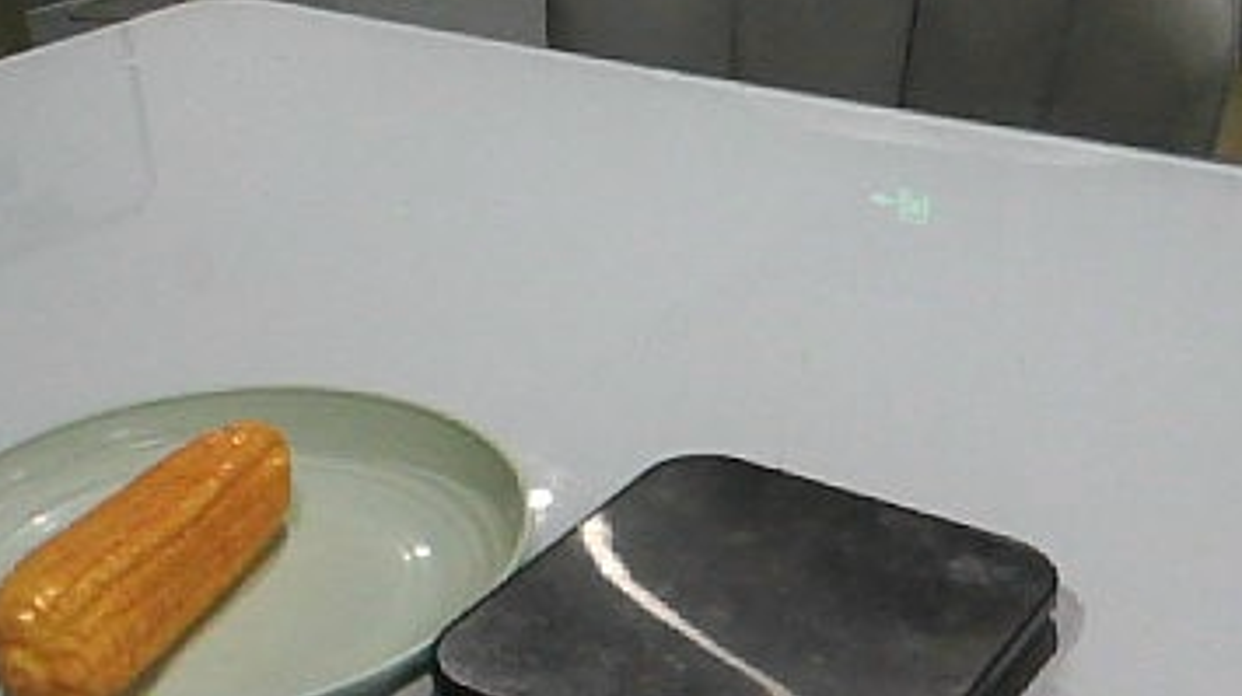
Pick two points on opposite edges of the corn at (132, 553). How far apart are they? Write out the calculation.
Real size ≈ 4.3 cm
Edge pixels: (91, 512), (197, 618)
Size in pixels = sqrt((197 - 91)^2 + (618 - 512)^2) = 150 px
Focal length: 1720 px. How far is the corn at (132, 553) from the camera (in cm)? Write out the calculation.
Distance from the camera = focal length * real size / size in pixels = 1720 * 4.3 / 150 = 49.3 cm
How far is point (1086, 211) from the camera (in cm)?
82.5
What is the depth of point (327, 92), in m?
1.00
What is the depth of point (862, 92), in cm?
126.2
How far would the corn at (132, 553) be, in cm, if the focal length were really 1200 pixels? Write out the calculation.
Distance from the camera = focal length * real size / size in pixels = 1200 * 4.3 / 150 = 34.4 cm
